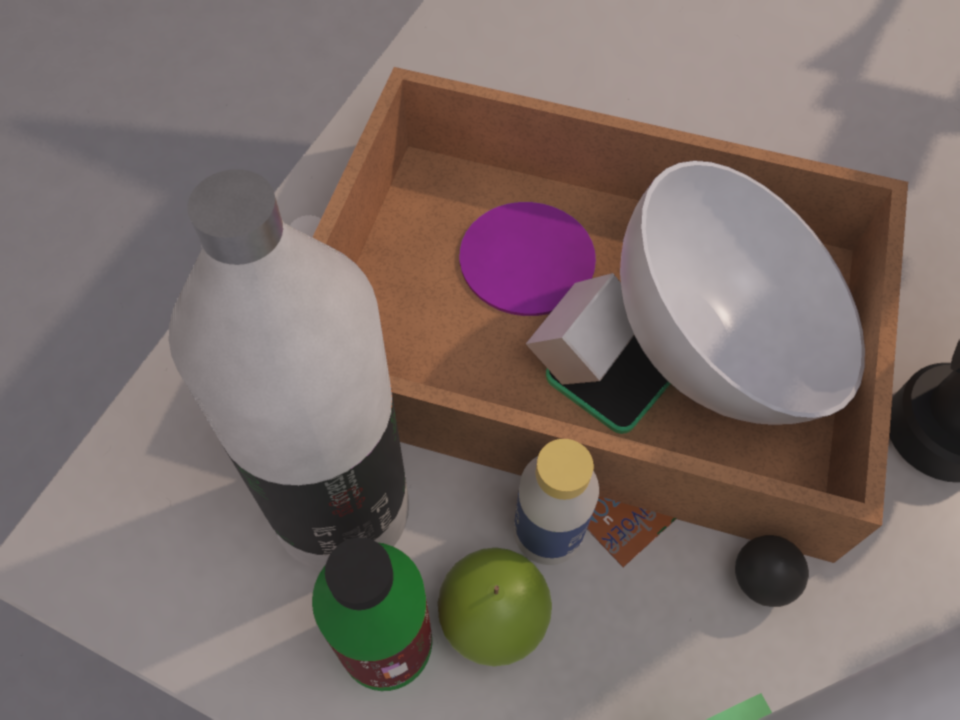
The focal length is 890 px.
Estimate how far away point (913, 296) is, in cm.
66.5
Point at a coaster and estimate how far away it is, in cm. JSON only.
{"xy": [525, 257], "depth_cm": 66.9}
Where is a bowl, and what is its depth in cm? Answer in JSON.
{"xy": [739, 299], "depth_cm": 63.4}
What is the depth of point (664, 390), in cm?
61.5
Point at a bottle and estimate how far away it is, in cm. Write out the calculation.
Position in the image: (374, 613)
Opposite edges: (316, 623), (426, 605)
Apparent size = √((426 - 316)² + (623 - 605)²) = 111 px
Actual size ≈ 5.3 cm
Depth = focal length · actual size / apparent size = 890 · 5.3 / 111 = 42.5 cm
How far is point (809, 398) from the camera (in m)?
0.575
